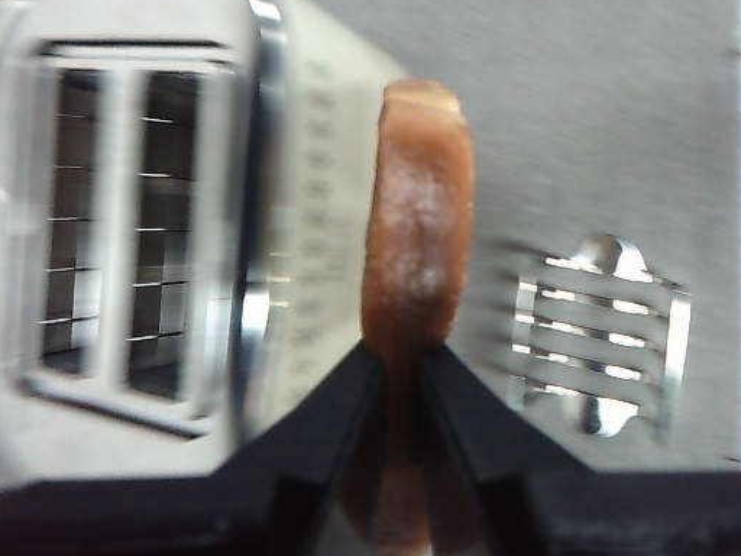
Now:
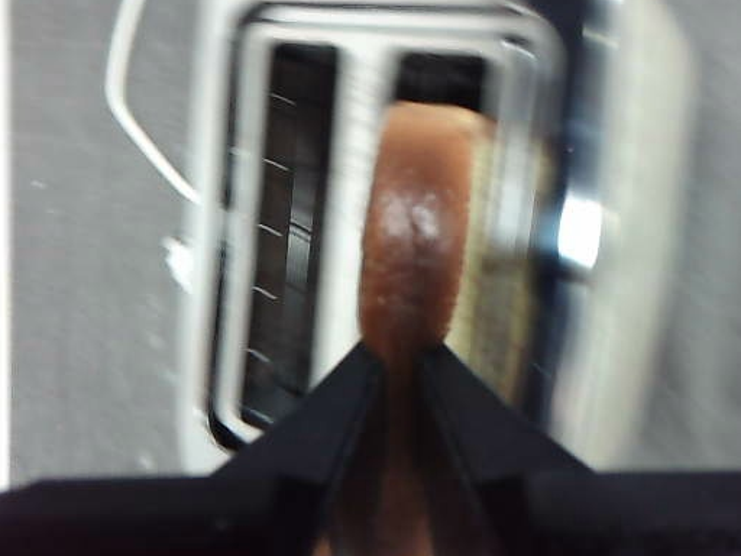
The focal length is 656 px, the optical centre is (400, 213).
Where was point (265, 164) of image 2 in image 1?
[56, 166]
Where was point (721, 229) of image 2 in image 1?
hidden
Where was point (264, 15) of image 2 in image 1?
[50, 51]
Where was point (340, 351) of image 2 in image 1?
[111, 302]
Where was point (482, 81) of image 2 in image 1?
[202, 91]
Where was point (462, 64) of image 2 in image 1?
[188, 79]
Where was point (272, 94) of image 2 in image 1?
[61, 112]
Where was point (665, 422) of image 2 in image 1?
hidden
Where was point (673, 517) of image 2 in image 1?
on the gripper
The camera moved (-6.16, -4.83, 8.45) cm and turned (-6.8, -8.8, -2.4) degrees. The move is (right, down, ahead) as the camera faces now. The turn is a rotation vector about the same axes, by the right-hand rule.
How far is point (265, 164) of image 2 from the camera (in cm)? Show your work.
In image 1: (56, 166)
Lens distortion: small
Without the rotation = (56, 166) rotated by (6.8, 8.8, 2.4) degrees = (175, 80)
Disparity in x = 175 - 265 = -90 px
Pixels from centre = 175 - 400 = -225 px
Depth = (focal length * move right - pixels from centre * move ahead) / disparity = (656 * (-6.16) - (-225) * 8.45) / (-90) = (-4040.96 - (-1901.25)) / (-90) = -2139.71 / (-90) = 23.8 cm
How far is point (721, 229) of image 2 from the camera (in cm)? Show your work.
In image 1: hidden, so can't triangulate
Depth by eye: about 32.7 cm
